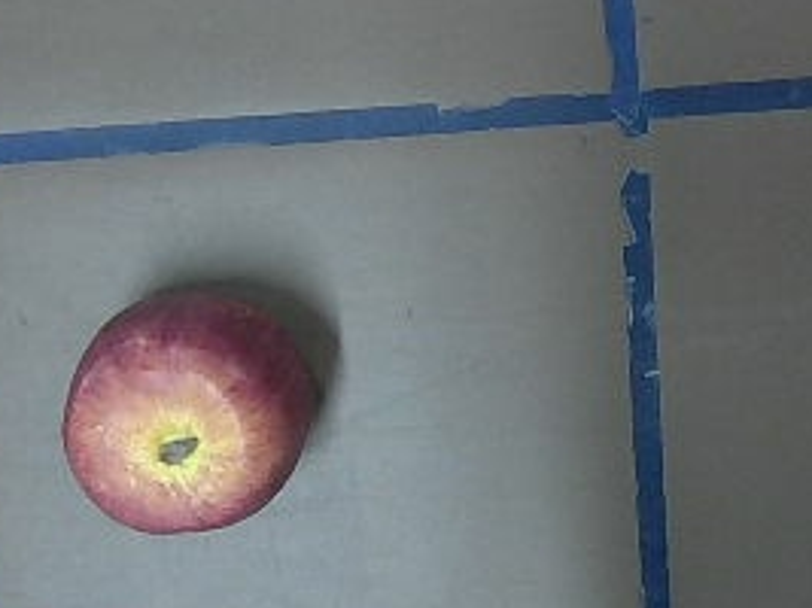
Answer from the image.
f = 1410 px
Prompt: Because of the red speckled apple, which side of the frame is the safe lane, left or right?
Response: Right

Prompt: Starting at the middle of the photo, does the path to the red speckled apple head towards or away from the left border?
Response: Towards

